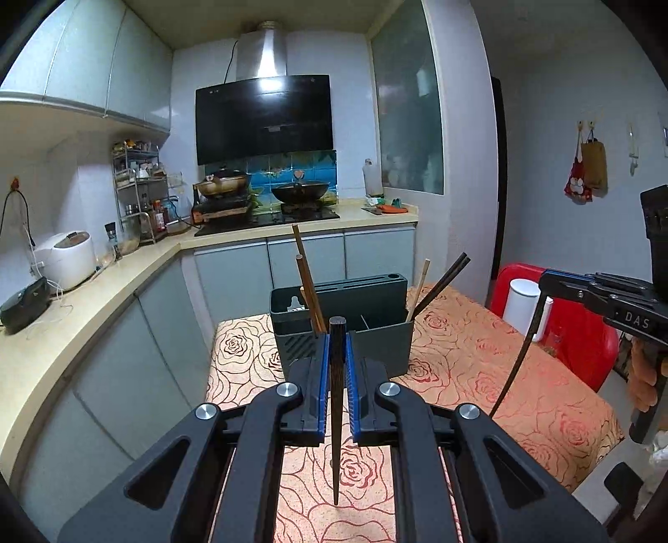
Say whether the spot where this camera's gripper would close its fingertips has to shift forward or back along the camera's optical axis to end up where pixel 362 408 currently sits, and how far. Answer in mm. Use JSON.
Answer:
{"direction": "back", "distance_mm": 57}

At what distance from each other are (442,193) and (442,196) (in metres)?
0.014

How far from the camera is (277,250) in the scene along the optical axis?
1.173m

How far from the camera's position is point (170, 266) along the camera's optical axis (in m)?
0.966

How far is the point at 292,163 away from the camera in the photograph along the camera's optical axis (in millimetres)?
1535

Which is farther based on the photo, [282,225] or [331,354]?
[282,225]

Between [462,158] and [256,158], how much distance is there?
1.215 metres

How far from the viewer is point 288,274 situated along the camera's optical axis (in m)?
1.230

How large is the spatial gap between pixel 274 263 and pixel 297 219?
251mm

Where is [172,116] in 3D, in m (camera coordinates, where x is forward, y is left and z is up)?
(1.218, 1.076, 1.073)

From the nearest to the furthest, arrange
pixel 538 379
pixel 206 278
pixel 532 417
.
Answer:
pixel 532 417
pixel 538 379
pixel 206 278

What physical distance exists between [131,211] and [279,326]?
1.289 m

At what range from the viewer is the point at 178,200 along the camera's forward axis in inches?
55.11

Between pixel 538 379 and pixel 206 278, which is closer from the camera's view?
pixel 538 379

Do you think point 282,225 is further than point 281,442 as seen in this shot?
Yes

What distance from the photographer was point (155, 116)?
1.011 metres

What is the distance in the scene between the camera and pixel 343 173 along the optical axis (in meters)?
1.626

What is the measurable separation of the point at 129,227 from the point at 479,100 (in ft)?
6.026

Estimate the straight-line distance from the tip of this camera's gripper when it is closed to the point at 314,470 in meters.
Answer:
0.249

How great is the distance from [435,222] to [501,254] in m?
1.582

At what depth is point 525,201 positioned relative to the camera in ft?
5.597

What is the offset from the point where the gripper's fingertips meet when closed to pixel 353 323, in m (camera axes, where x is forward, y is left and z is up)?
(0.270, -0.033, -0.038)

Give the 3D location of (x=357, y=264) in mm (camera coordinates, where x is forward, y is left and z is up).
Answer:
(1278, -119, 65)

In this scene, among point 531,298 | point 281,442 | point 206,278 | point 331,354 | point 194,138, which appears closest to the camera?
point 281,442

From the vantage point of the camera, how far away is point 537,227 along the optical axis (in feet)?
5.396

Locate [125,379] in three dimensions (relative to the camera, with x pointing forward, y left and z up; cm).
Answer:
(51.0, 59.1, -28.9)

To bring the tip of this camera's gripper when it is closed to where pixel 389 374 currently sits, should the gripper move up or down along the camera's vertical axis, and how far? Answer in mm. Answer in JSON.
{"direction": "down", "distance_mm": 129}
